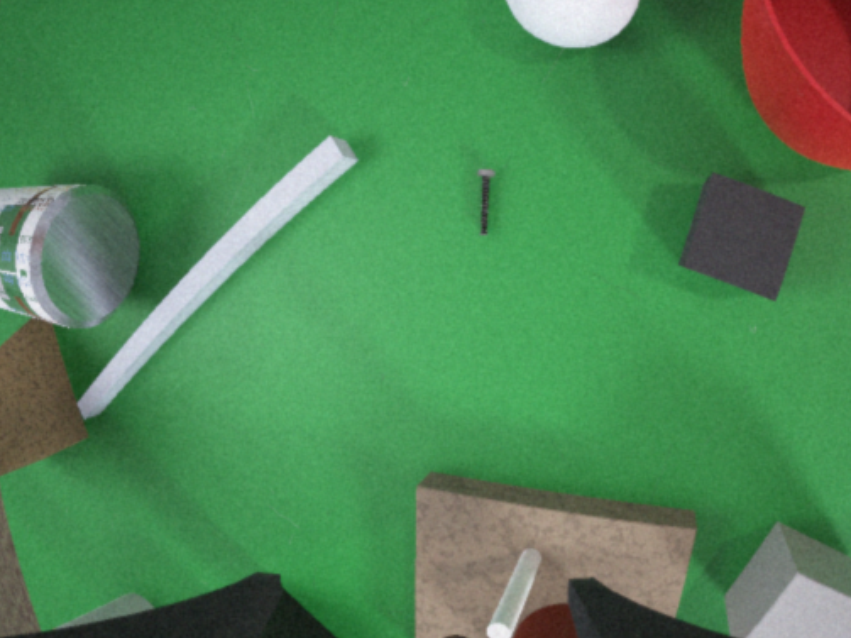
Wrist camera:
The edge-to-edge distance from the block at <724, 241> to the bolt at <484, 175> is 7 cm.
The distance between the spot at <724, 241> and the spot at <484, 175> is 8 cm.
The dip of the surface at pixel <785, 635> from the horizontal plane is 0 deg.
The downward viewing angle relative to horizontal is 67 deg.
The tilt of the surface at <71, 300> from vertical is 0 deg.
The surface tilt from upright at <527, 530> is 90 deg.
